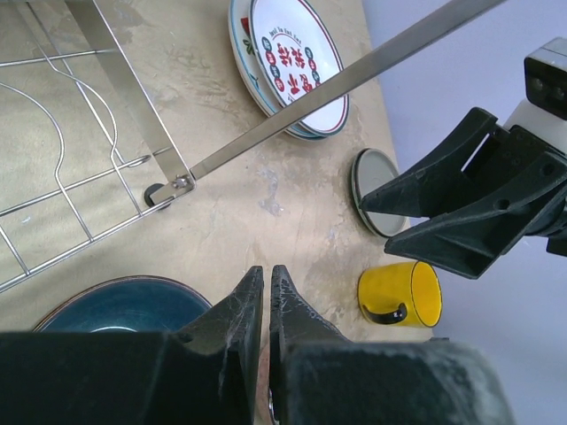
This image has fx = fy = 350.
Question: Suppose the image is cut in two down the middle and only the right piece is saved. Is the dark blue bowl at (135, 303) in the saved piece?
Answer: no

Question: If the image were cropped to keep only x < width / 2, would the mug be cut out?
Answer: yes

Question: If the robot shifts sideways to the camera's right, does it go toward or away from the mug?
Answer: toward

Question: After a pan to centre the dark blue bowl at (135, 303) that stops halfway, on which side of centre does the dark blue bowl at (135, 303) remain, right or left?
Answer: left

